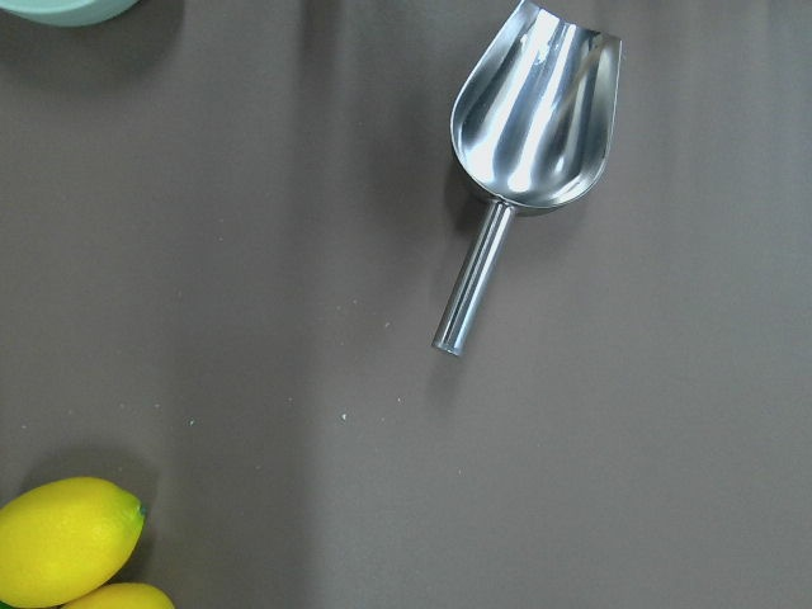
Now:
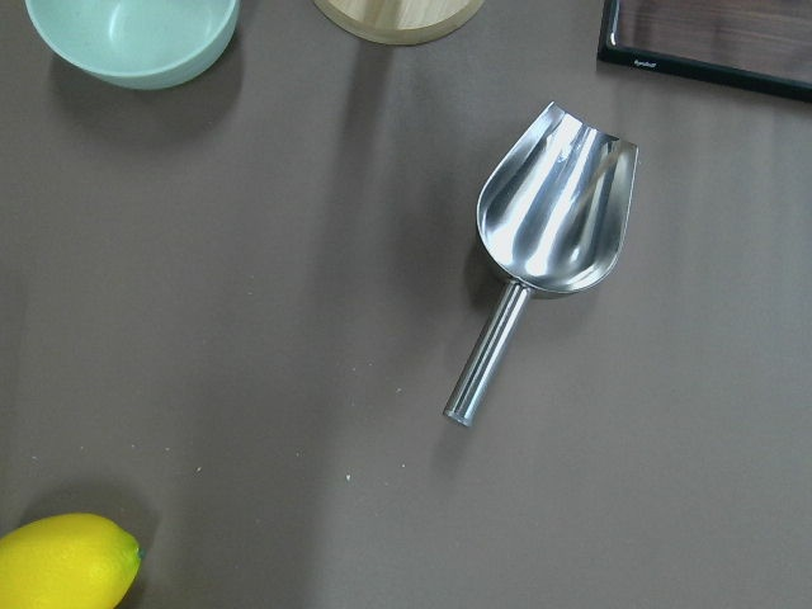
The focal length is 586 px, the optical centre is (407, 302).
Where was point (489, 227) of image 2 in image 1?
[466, 144]
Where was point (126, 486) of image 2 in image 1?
[120, 446]
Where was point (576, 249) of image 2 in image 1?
[561, 159]
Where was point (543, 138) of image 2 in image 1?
[518, 40]
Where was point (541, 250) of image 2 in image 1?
[523, 164]
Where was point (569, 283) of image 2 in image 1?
[554, 197]
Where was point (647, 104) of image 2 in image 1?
out of view
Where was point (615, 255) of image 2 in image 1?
[603, 162]
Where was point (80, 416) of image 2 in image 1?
[63, 381]
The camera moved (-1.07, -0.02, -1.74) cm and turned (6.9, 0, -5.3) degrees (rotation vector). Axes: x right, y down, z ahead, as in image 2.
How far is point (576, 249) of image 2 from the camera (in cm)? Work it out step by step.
Same point in image 1: (561, 159)
Lens distortion: small
With the camera's turn undone = (561, 159) rotated by (-6.9, 0, 5.3) degrees = (567, 246)
Disparity in x = 567 - 576 = -9 px, too small to triangulate
Depth: about 38.8 cm
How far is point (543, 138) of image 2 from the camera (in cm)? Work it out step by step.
Same point in image 1: (518, 40)
Lens distortion: small
With the camera's turn undone = (518, 40) rotated by (-6.9, 0, 5.3) degrees = (533, 131)
Disparity in x = 533 - 543 = -10 px
Pixels from centre = 533 - 407 = 126 px
Depth = (focal length * move right - pixels from centre * move ahead) / disparity = (586 * (-1.07) - 126 * (-1.74)) / (-10) = (-627.02 - (-219.24)) / (-10) = -407.78 / (-10) = 40.8 cm
